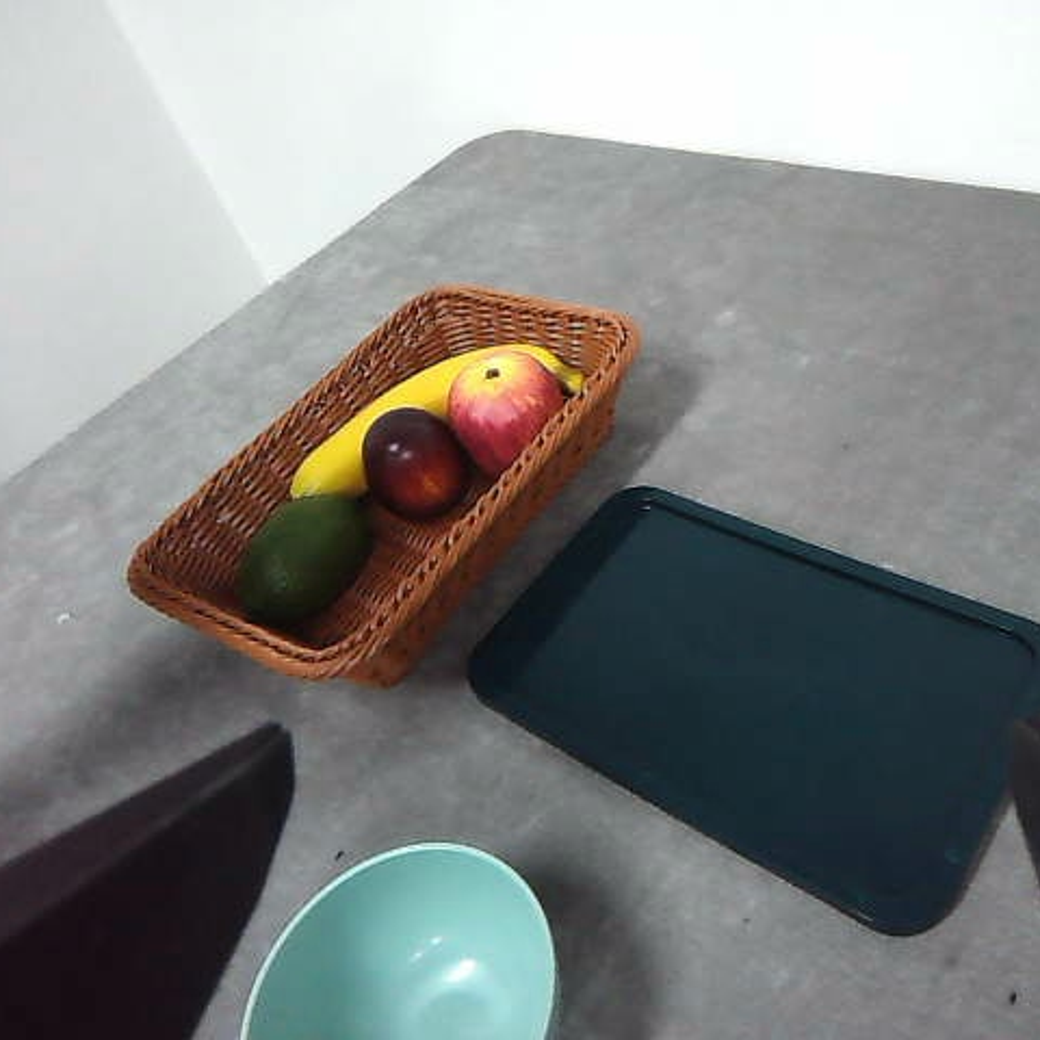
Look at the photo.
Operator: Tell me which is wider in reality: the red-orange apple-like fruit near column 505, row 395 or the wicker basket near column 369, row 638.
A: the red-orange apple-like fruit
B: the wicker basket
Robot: B
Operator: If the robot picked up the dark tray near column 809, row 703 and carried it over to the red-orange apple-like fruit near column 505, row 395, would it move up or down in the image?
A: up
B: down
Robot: A
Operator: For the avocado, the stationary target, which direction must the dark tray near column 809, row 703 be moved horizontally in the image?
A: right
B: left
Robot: B
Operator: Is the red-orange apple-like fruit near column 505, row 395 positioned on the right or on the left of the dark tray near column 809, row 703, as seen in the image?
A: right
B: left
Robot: B
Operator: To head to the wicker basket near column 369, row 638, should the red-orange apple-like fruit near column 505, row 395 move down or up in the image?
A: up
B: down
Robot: B
